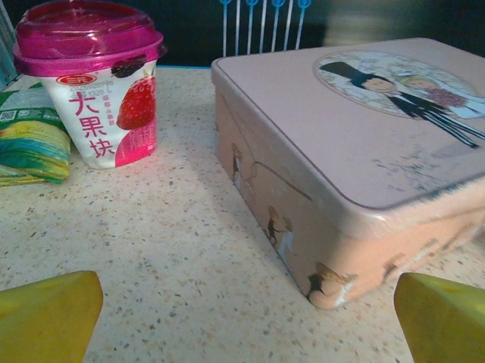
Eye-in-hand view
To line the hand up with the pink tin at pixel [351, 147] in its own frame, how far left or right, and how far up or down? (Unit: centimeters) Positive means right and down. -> (5.2, -2.1)
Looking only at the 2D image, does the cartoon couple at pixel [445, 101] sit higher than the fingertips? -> yes
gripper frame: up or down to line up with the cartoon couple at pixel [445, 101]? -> up
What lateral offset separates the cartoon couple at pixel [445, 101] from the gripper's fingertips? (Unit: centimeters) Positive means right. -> 13.1
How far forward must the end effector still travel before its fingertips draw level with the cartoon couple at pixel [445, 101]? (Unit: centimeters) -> 13.2
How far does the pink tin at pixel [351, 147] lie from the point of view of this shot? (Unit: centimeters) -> 14.9
